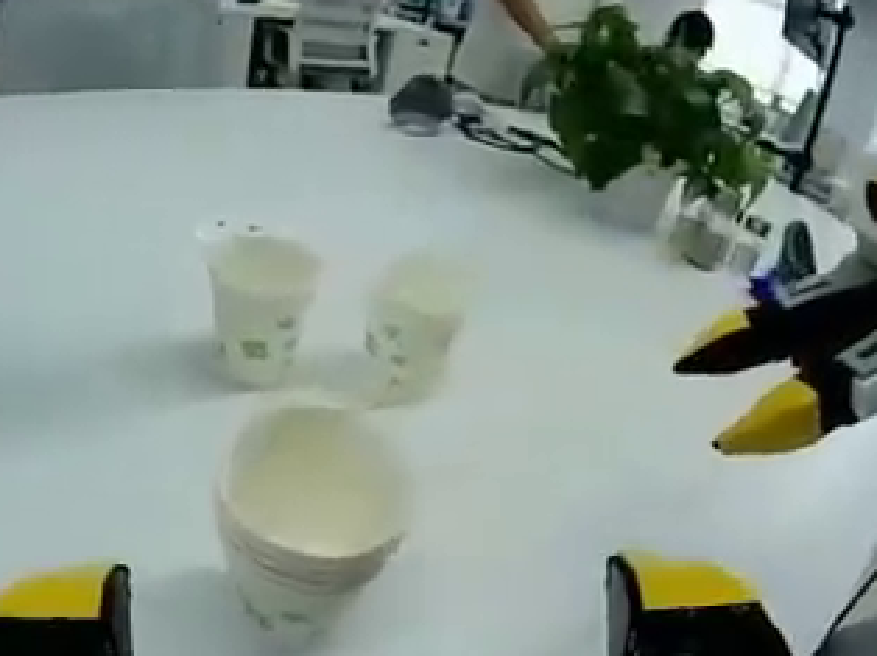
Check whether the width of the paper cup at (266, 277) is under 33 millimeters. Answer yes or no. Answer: no
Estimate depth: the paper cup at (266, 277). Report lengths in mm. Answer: 389
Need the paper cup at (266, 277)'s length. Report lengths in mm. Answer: 105
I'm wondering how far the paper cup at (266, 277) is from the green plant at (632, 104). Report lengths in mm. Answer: 581
